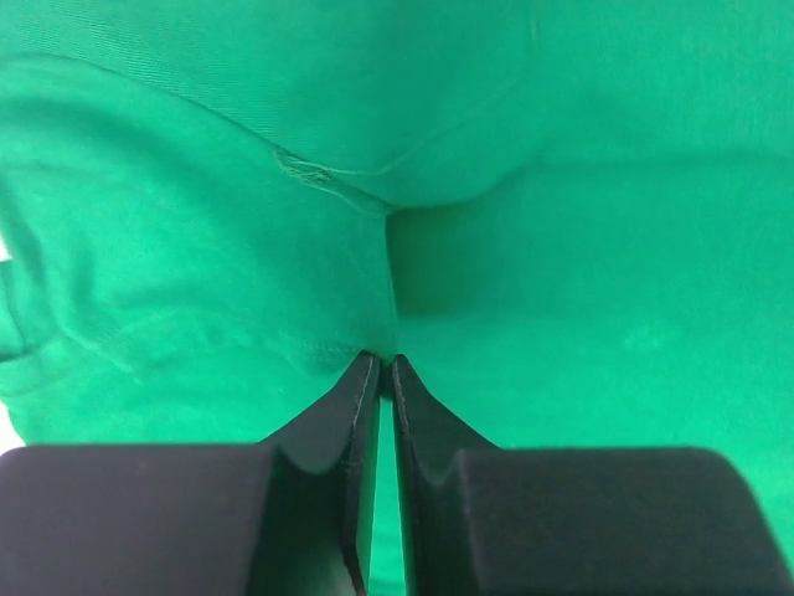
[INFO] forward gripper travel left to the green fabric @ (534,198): 35 mm.
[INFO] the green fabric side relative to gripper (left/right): Right.
